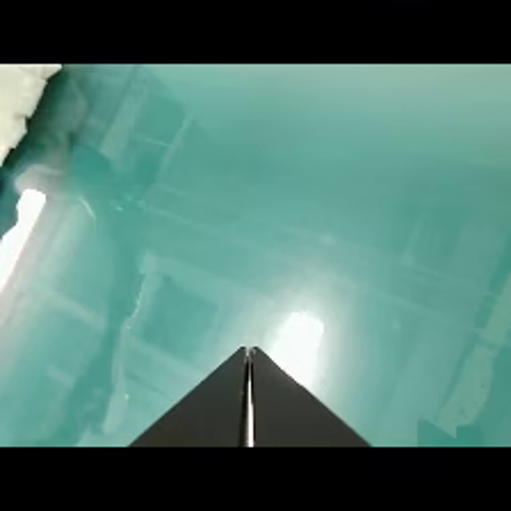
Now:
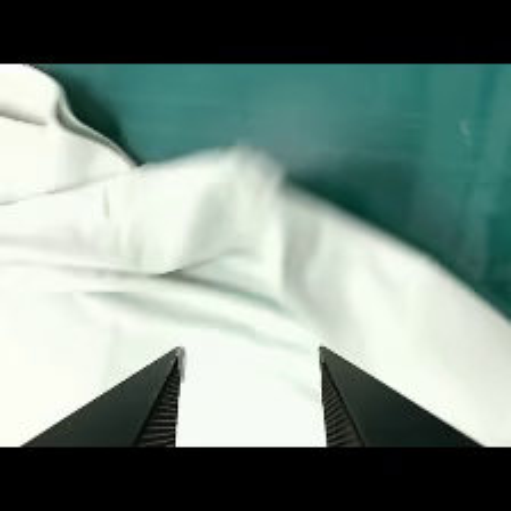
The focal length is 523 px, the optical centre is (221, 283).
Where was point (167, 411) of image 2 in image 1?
on the gripper
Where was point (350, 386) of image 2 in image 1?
on the gripper
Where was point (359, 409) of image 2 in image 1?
on the gripper
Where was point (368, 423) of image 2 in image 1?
on the gripper
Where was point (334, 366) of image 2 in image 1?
on the gripper
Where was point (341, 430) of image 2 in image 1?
on the gripper
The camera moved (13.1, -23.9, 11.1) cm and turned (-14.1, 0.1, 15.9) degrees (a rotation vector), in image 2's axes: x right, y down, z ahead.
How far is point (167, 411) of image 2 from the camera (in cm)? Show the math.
In image 1: it moves with the camera, so can't triangulate
Estimated depth: about 14.8 cm
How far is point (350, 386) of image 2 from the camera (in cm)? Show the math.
In image 1: it moves with the camera, so can't triangulate
Estimated depth: about 13.4 cm
